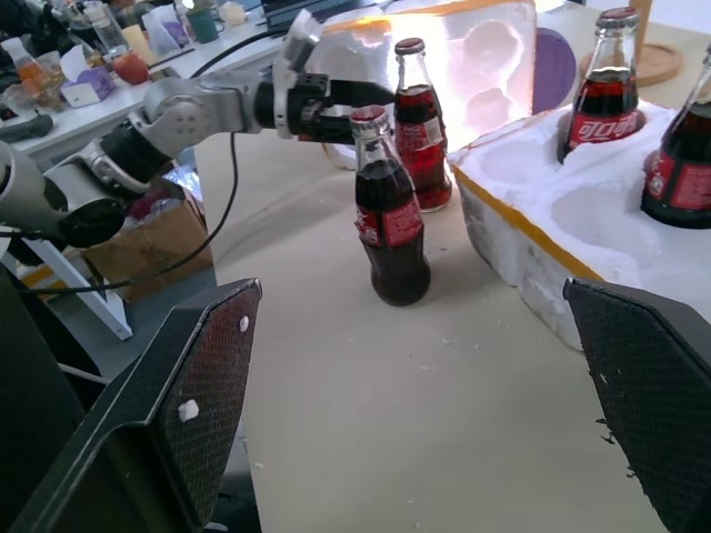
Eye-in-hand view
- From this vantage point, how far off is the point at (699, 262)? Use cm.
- Approximately 26.3 cm.
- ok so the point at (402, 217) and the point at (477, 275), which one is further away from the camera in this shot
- The point at (477, 275).
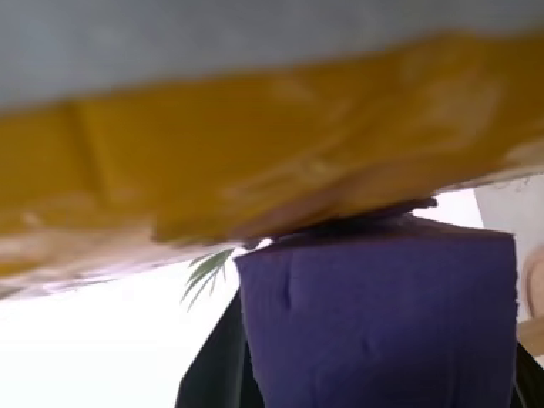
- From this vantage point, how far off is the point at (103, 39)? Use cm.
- Approximately 4.6 cm.
